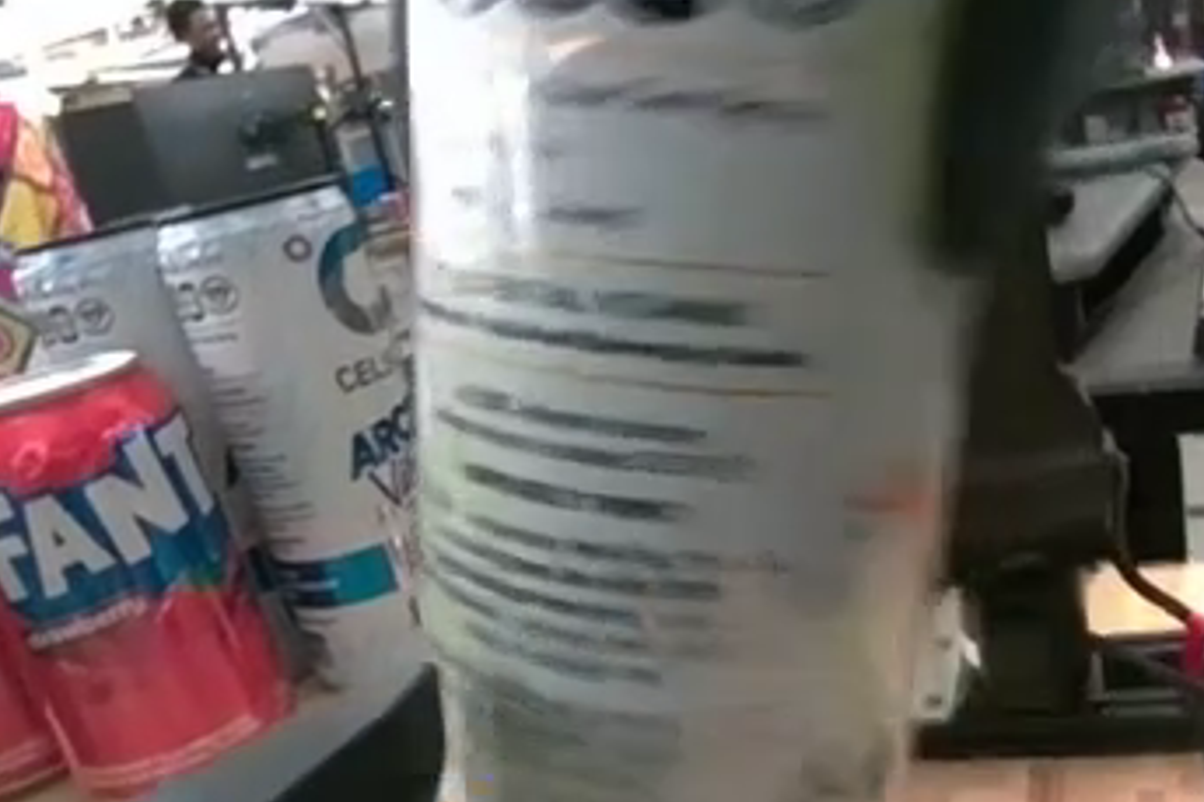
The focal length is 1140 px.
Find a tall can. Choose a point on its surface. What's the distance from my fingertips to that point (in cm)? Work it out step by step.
Where the fingertips would meet: at (832, 716), depth ~ 11.0 cm
Tall can: at (645, 509), depth ~ 10.0 cm
Forward = object depth - fingertip depth = 10.0 - 11.0 = -1.0 cm
Right of the fingertips ~ -1.7 cm
Down from the fingertips ~ -2.0 cm
Total distance = sqrt(forward**2 + right**2 + down**2) = sqrt((-1.0)**2 + (-1.7)**2 + (-2.0)**2) = 2.8 cm
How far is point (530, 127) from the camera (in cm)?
9.2
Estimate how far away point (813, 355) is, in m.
0.097
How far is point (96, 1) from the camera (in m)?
4.806
